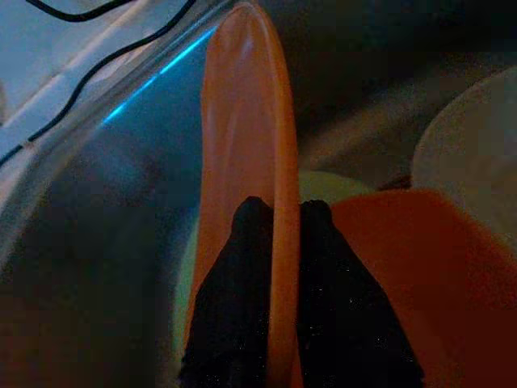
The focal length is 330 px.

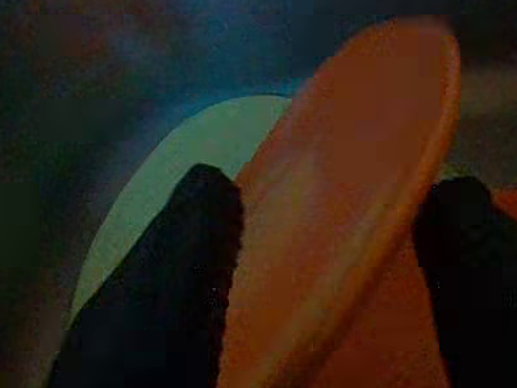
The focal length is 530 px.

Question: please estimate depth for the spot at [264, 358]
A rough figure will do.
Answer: 83 mm.

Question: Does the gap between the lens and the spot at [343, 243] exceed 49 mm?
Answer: Yes.

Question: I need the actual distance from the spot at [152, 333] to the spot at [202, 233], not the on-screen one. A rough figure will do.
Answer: 18 mm.

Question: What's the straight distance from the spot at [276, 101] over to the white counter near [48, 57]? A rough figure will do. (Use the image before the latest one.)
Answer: 390 mm.

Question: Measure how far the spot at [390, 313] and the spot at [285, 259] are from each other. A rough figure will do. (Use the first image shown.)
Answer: 23 mm.

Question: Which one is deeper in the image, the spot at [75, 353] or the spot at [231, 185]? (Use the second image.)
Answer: The spot at [231, 185].

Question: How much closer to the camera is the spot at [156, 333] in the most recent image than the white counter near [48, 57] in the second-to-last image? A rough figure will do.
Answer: 298 mm.

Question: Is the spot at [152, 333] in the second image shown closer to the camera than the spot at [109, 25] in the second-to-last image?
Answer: Yes.

